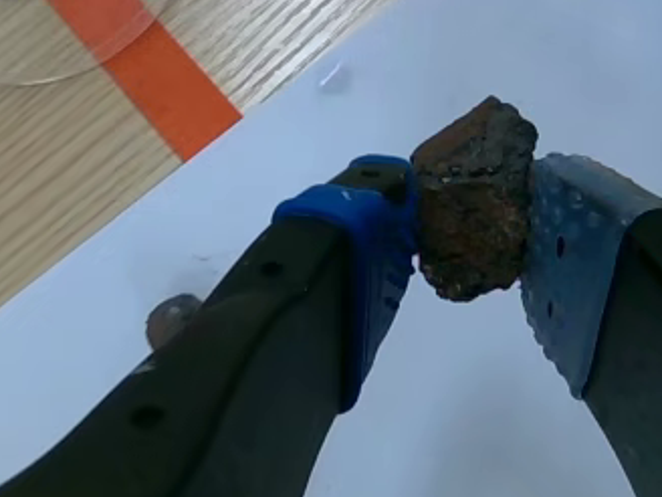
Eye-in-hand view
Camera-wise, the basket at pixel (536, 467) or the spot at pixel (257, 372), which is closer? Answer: I don't see the basket anywhere in the frame.
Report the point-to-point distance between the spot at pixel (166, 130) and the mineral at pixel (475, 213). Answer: 0.108 m
